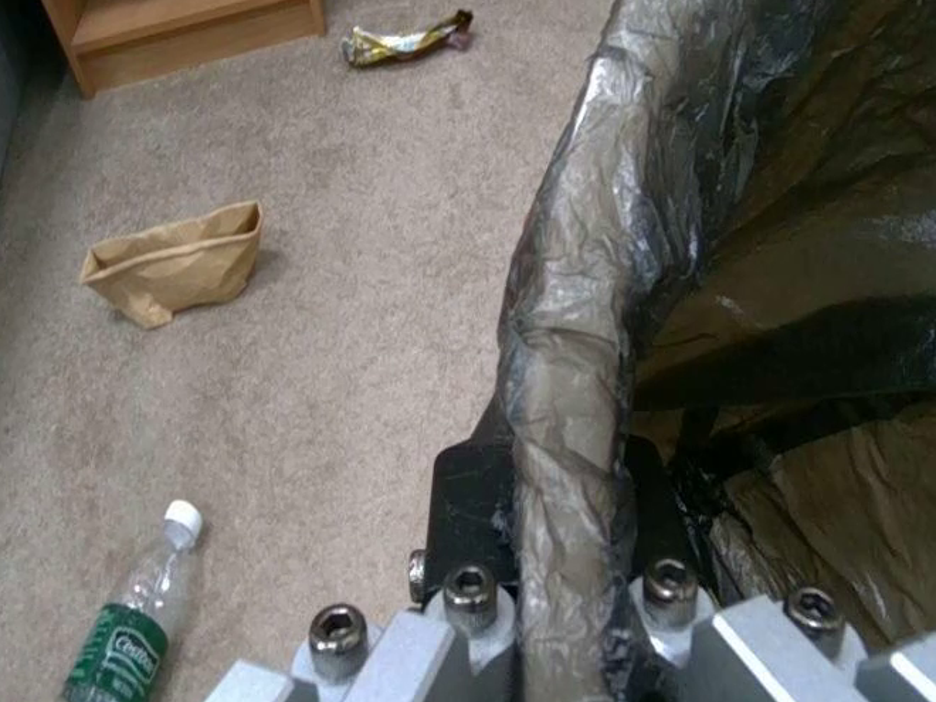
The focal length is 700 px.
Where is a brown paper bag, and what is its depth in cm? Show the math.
Pixel: (175, 263)
Endpoints: (98, 293), (258, 247)
Size in the image = √((258 − 98)² + (293 − 247)²) = 166 px
Actual size ≈ 17.2 cm
Distance from the camera = focal length × actual size ÷ size in the image = 700 × 17.2 ÷ 166 = 72.5 cm
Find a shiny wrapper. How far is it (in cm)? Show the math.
Pixel: (407, 40)
Endpoints: (343, 50), (466, 30)
Size in the image = √((466 − 343)² + (50 − 30)²) = 125 px
Actual size ≈ 17.8 cm
Distance from the camera = focal length × actual size ÷ size in the image = 700 × 17.8 ÷ 125 = 99.7 cm
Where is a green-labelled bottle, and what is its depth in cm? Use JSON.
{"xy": [121, 651], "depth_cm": 50.7}
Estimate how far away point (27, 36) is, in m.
1.032
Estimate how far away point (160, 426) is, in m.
0.681
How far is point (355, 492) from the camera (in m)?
0.623
